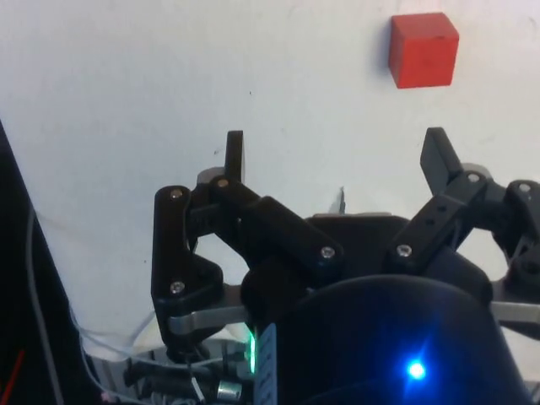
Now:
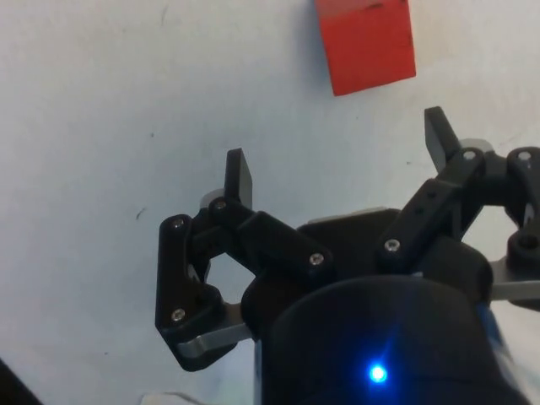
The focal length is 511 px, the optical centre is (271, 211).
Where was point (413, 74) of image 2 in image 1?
[449, 84]
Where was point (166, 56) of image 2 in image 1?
[280, 38]
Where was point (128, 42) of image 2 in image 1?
[258, 23]
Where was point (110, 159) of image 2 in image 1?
[210, 104]
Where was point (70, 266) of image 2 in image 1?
[144, 182]
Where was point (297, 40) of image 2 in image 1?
[371, 46]
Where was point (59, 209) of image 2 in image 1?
[155, 135]
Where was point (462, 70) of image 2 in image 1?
[469, 87]
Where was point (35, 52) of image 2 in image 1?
[189, 16]
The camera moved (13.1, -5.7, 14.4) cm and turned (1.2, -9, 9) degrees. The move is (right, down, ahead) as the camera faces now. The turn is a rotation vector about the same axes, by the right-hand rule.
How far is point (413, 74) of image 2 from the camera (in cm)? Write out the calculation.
Match in image 1: (449, 84)
Lens distortion: small
Without the rotation = (449, 84) rotated by (-1.2, 9, -9) degrees = (520, 53)
Disparity in x = 520 - 413 = 107 px
Pixels from centre = 520 - 271 = 249 px
Depth = (focal length * move right - pixels from centre * move ahead) / disparity = (511 * 13.1 - 249 * 14.4) / 107 = (6694.1 - 3585.6) / 107 = 3108.5 / 107 = 29.1 cm
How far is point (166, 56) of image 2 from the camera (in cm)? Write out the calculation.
Match in image 1: (280, 38)
Lens distortion: small
Without the rotation = (280, 38) rotated by (-1.2, 9, -9) degrees = (334, 42)
Disparity in x = 334 - 166 = 168 px
Pixels from centre = 334 - 271 = 63 px
Depth = (focal length * move right - pixels from centre * move ahead) / disparity = (511 * 13.1 - 63 * 14.4) / 168 = (6694.1 - 907.2) / 168 = 5786.9 / 168 = 34.4 cm
